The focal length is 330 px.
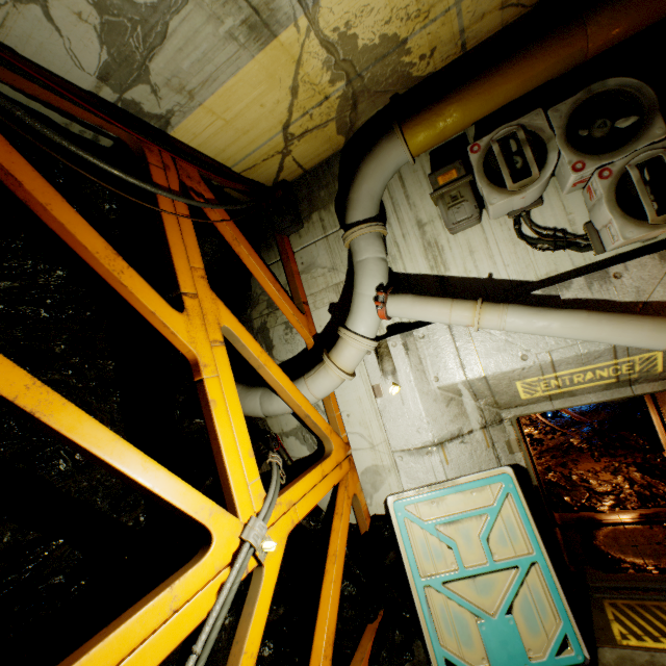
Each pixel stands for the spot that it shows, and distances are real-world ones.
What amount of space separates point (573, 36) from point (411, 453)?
508 cm

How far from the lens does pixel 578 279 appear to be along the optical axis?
3816 millimetres

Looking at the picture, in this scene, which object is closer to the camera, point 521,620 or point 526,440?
point 521,620

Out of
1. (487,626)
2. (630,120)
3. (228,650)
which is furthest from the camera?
(228,650)

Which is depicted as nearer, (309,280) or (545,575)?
(545,575)

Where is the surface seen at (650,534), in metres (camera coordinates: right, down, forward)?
(4.80, 3.04, 5.03)

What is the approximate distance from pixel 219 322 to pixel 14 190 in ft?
6.44

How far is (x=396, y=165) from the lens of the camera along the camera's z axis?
452cm

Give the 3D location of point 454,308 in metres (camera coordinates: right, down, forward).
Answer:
(1.51, -0.30, 4.14)

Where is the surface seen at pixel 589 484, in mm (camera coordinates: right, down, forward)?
(5088, 3003, 6605)

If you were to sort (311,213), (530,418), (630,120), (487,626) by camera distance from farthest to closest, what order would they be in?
(530,418) > (311,213) > (487,626) > (630,120)

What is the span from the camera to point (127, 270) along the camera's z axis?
3.05 meters

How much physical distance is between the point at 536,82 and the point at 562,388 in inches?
143

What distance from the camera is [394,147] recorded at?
4336 mm

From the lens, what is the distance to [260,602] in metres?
3.18

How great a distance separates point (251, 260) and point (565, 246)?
4.06 m

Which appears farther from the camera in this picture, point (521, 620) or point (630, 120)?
point (521, 620)

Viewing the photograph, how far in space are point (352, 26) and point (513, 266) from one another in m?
3.29

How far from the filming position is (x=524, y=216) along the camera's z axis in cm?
423

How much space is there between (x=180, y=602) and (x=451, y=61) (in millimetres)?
6389

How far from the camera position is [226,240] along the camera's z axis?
490 centimetres

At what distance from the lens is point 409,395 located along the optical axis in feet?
15.1

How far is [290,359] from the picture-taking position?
600 cm
